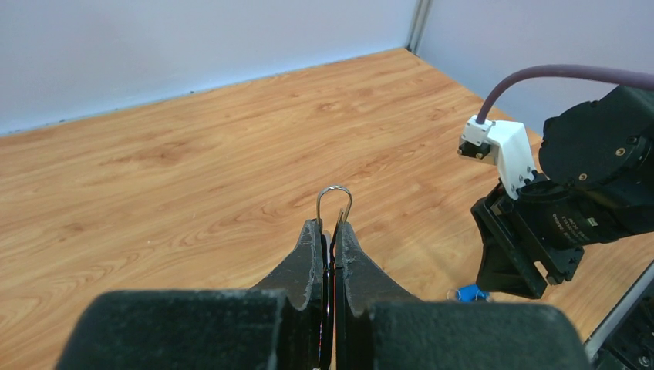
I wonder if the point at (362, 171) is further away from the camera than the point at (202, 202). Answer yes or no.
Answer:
yes
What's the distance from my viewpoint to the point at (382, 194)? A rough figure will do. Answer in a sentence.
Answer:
Its depth is about 53 cm.
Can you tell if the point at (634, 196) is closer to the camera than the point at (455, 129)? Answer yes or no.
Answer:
yes
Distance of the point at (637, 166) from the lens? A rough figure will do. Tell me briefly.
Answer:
18 cm, roughly.
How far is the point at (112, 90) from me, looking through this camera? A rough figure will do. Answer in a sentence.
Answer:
Its depth is about 59 cm.
